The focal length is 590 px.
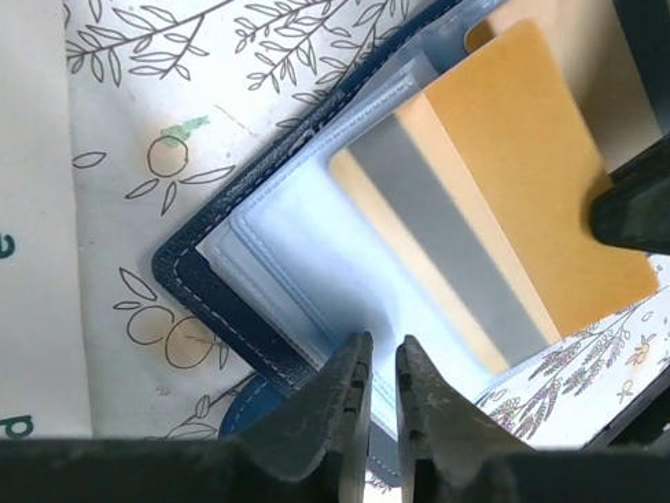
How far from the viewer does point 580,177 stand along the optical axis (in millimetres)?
138

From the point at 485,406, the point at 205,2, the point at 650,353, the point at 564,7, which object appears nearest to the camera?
the point at 205,2

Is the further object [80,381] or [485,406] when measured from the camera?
[485,406]

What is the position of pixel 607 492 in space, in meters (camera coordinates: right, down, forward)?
(0.015, 0.013, 0.031)

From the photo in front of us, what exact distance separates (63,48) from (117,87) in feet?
0.035

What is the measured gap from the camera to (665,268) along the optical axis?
22.0cm

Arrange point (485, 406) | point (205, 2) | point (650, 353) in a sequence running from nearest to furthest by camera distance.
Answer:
point (205, 2) < point (485, 406) < point (650, 353)

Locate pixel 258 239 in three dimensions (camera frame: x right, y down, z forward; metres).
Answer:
(-0.016, -0.002, 0.132)

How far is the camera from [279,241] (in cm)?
13.3

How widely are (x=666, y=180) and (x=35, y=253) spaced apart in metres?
0.131

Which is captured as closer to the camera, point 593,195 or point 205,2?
point 205,2

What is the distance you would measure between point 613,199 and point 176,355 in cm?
10.8

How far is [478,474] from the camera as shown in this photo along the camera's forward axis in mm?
39

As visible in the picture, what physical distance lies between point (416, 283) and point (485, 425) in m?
0.066

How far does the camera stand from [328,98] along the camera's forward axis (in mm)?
135

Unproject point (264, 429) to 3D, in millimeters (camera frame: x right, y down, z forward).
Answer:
(-10, 26, 86)

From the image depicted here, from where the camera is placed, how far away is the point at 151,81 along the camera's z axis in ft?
0.387

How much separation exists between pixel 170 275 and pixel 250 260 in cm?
1.7

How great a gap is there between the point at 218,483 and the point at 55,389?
10.0cm

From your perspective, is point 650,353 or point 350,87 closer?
point 350,87

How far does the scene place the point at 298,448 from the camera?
77 millimetres

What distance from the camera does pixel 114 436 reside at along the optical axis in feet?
0.440

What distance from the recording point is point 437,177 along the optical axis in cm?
13.6
